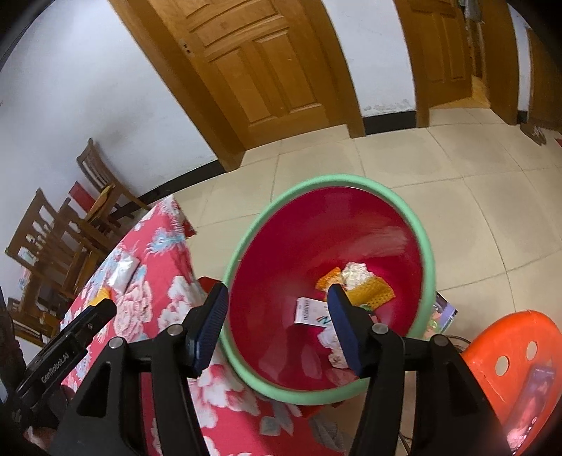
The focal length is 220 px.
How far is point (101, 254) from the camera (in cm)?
101.9
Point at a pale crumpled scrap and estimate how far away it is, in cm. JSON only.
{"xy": [332, 346], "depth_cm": 32.8}
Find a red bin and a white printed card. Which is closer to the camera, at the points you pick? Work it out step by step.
Red bin: pixel (422, 232), depth ~ 16.1 cm
White printed card: pixel (311, 312), depth ~ 37.0 cm
Compare the depths: 16.1 < 37.0
Closer to the camera: red bin
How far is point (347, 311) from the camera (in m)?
0.089
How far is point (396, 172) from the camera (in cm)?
90.9
